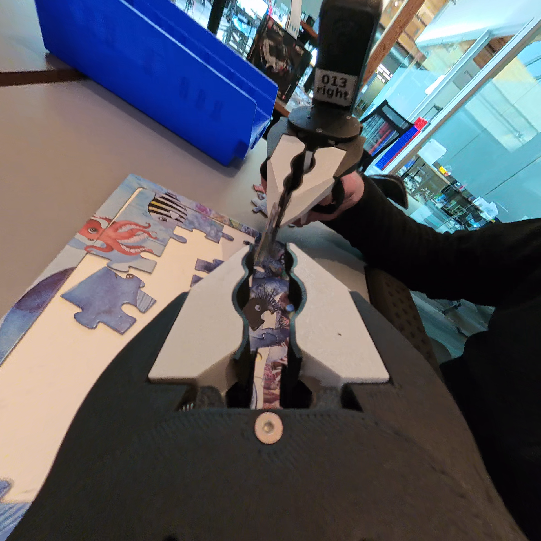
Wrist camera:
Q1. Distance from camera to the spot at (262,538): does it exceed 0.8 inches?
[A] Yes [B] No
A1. A

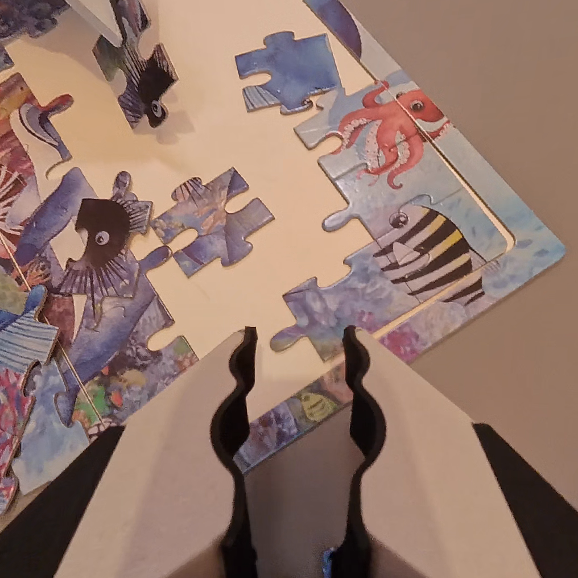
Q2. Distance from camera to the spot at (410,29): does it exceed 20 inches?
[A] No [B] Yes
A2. A

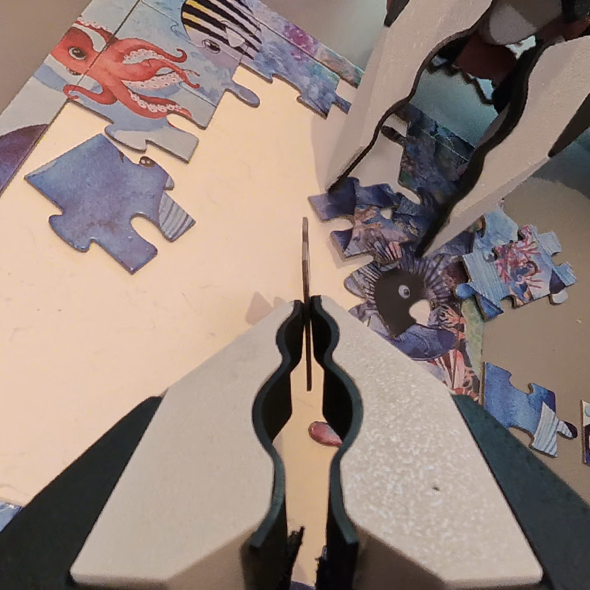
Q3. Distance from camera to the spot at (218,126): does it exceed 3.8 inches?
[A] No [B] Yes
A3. B

